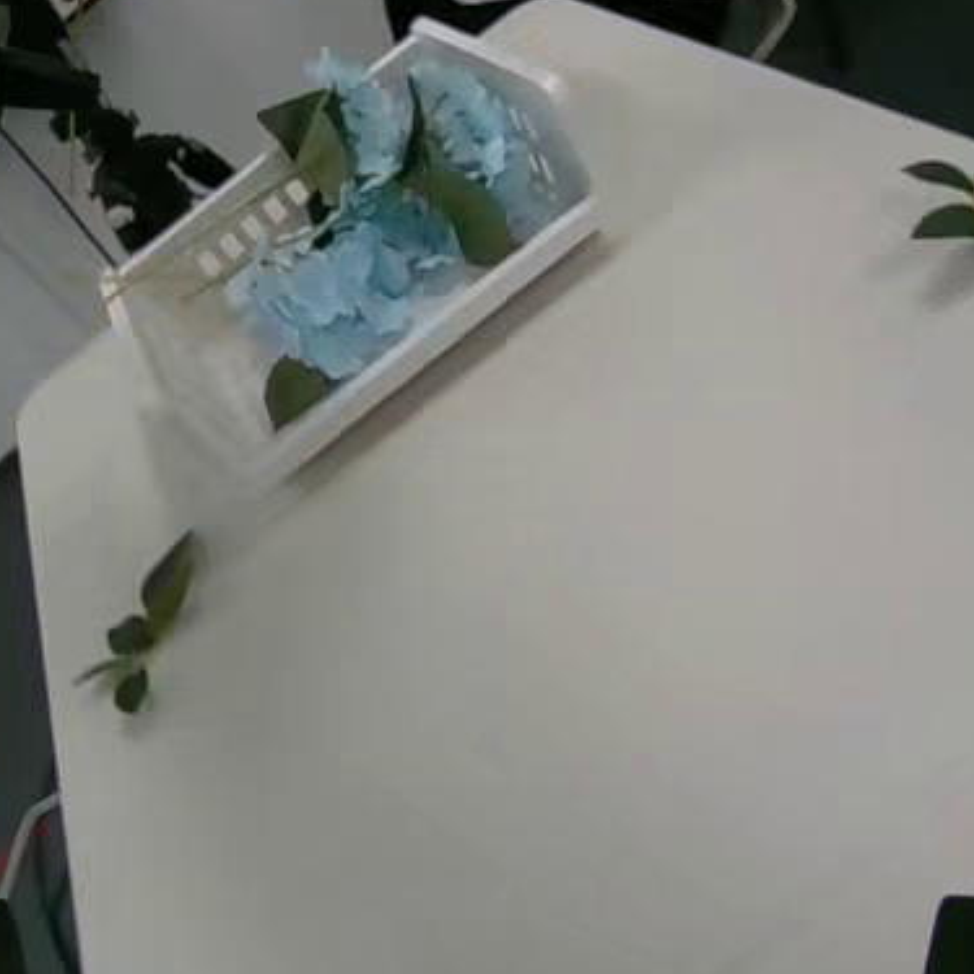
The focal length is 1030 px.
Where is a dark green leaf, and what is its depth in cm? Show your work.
Location: (289, 388)
Edge pixels: (268, 405), (313, 370)
Size in the image = √((313 - 268)² + (405 - 370)²) = 57 px
Physical size ≈ 4.8 cm
Depth = focal length · physical size / size in the image = 1030 · 4.8 / 57 = 86.7 cm
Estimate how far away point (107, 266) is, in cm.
247.8
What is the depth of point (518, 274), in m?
0.739
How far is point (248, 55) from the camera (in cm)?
242.1
